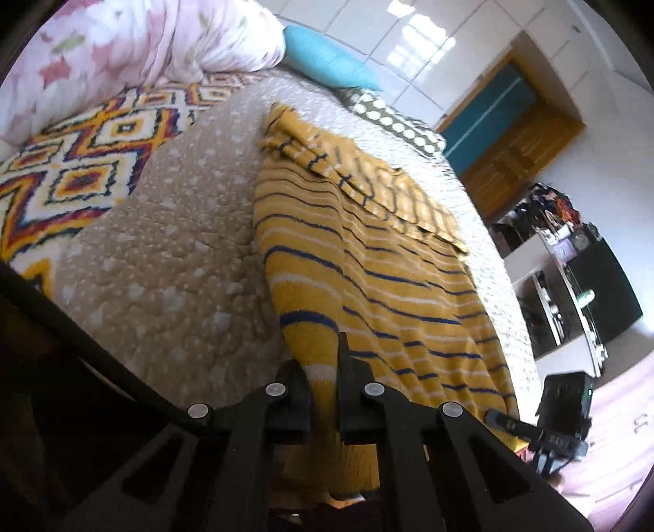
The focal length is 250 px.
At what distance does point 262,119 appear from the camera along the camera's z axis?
37.0 cm

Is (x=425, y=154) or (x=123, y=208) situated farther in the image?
(x=425, y=154)

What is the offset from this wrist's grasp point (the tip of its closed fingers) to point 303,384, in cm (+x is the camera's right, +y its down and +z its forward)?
(-0.8, 0.6, -4.3)

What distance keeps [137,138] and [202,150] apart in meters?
0.098

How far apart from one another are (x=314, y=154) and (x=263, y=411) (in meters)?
0.314

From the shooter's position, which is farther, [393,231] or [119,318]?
[393,231]

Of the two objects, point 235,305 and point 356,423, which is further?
point 235,305

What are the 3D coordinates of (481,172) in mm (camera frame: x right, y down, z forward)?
(2067, -1352, 2651)

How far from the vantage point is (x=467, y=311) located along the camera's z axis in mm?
315

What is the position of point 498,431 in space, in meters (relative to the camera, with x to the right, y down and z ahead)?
(0.186, 0.168, 0.182)

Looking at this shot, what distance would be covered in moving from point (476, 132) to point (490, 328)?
3.493 meters

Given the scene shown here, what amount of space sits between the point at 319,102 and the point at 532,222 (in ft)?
7.356

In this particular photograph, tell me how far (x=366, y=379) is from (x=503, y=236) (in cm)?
266.7

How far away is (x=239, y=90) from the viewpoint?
1.374 ft

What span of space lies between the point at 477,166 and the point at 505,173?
0.557m

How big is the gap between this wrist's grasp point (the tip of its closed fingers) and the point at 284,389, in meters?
0.052

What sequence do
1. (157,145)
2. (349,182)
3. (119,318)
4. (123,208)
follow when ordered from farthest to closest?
(349,182), (157,145), (123,208), (119,318)

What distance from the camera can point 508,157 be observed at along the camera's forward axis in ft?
7.445

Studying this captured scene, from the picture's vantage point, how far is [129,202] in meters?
0.164

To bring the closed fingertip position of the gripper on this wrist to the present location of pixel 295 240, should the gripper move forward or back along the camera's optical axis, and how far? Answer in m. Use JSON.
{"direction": "forward", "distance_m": 0.038}

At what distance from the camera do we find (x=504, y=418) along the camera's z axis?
0.627ft

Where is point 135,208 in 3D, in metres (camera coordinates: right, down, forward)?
(-0.161, -0.056, 0.163)

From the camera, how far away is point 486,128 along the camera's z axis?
2444mm

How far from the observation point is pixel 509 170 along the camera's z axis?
2.226m

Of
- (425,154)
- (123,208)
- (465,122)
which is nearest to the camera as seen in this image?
(123,208)

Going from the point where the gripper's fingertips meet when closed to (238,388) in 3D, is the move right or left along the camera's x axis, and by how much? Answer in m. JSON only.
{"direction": "left", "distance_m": 0.056}

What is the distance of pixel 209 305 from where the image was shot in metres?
0.161
